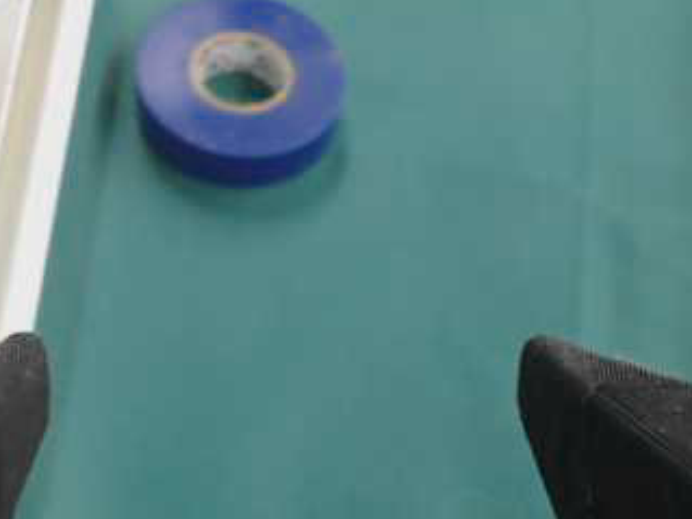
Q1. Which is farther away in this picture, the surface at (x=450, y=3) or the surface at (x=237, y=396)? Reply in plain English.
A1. It would be the surface at (x=450, y=3).

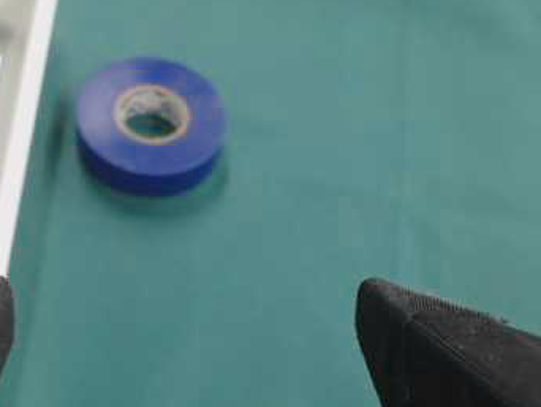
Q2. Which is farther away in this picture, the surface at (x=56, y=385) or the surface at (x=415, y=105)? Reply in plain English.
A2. It would be the surface at (x=415, y=105).

